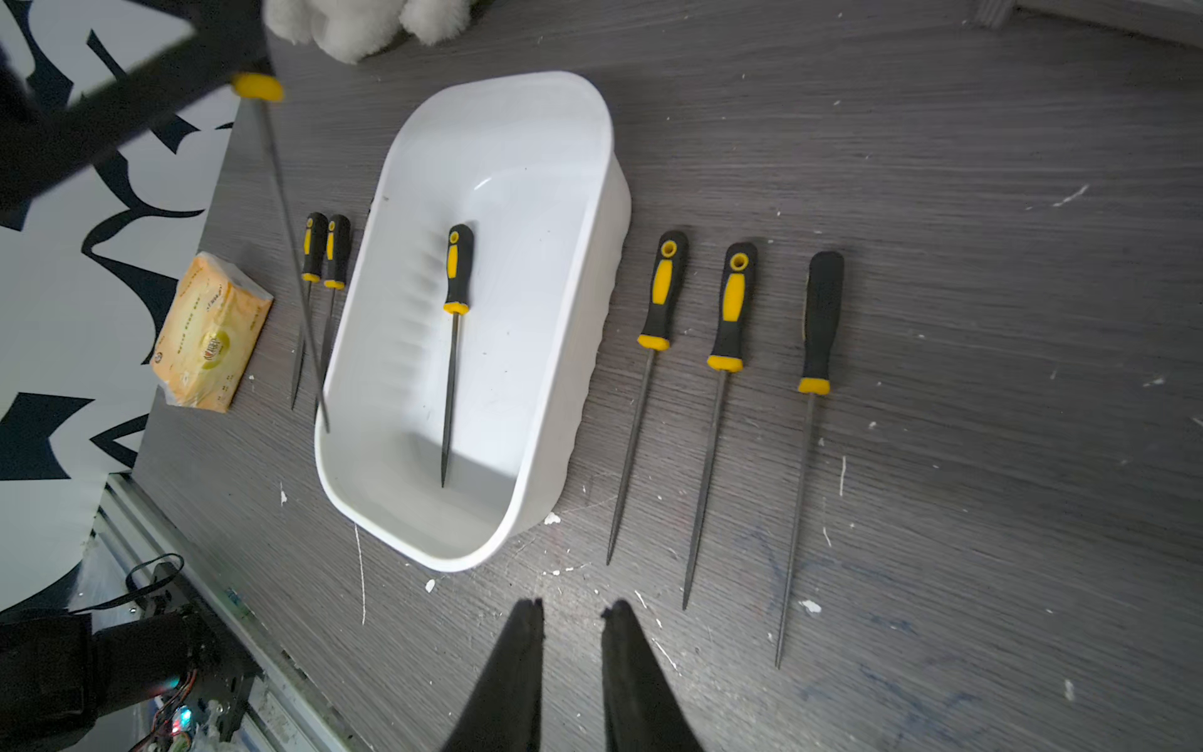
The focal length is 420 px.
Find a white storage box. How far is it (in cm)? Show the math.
Location: (602, 123)
Edges: (412, 559), (536, 72)
Span in the image = √((536 - 412)² + (559 - 72)²) = 503 px
Physical span ≈ 24.3 cm
Depth = focal length × physical span / span in the image = 420 × 24.3 / 503 = 20.3 cm
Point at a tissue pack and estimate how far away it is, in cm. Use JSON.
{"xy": [212, 333], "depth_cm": 40.3}
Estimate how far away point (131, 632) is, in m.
0.36
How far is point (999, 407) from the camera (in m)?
0.17
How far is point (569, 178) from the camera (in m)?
0.28
